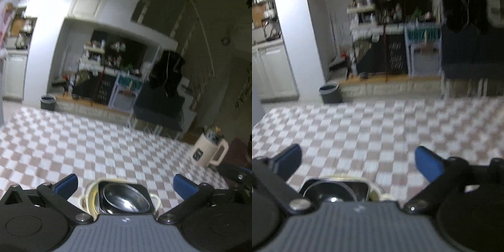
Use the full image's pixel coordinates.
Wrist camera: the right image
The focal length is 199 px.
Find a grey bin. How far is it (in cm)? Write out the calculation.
Pixel: (330, 93)
Opposite edges: (321, 96), (341, 91)
Size in the image = √((341 − 321)² + (96 − 91)²) = 21 px
True size ≈ 24.4 cm
Depth = focal length × true size / size in the image = 199 × 24.4 / 21 = 231.2 cm
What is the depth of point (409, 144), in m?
0.546
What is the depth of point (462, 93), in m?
2.068
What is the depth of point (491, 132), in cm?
50.4
